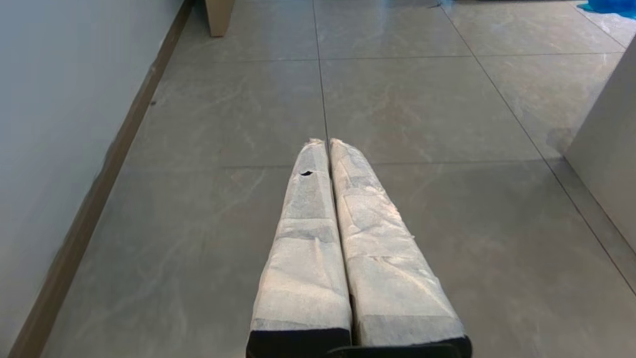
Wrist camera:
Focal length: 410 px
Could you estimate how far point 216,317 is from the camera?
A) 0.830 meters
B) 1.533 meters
A
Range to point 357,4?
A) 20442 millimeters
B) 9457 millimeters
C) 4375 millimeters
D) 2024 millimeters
D
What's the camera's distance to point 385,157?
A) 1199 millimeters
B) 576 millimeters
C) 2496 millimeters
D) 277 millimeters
A
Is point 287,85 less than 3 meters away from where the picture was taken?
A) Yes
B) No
A
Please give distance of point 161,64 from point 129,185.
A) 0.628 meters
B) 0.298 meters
A
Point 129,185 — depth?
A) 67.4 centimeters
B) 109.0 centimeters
B
